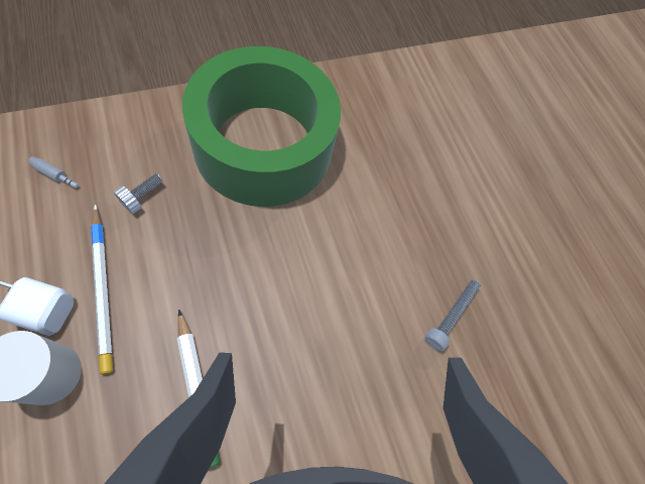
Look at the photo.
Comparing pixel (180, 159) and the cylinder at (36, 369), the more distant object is pixel (180, 159).
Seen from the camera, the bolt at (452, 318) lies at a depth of 292 mm.
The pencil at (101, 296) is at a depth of 274 mm.
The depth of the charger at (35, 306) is 249 mm.
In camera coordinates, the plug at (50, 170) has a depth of 302 mm.
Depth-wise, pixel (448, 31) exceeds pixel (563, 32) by 1084 mm.
